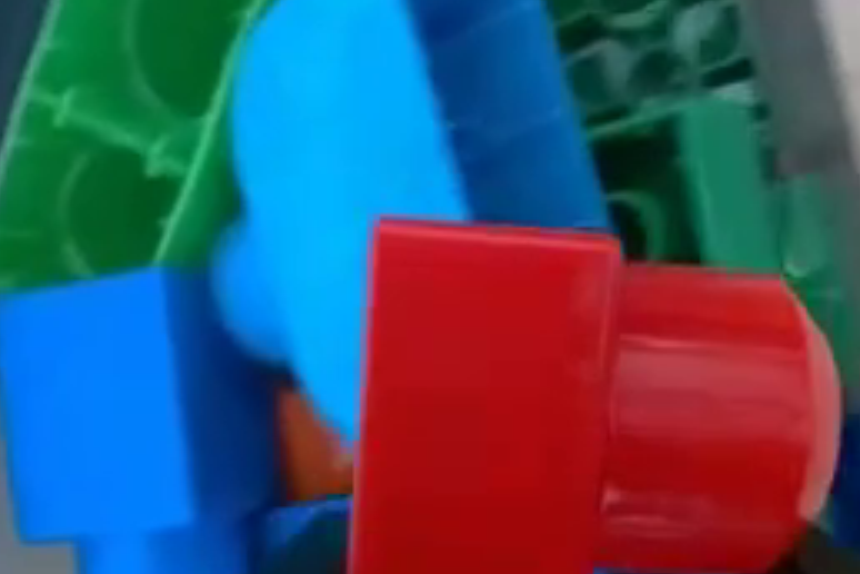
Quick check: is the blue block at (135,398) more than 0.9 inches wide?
yes
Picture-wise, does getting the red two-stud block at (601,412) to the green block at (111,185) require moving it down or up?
up
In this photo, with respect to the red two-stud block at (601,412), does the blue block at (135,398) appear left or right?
left
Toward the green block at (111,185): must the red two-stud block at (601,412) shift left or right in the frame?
left
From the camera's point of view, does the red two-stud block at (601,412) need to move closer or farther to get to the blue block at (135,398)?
farther
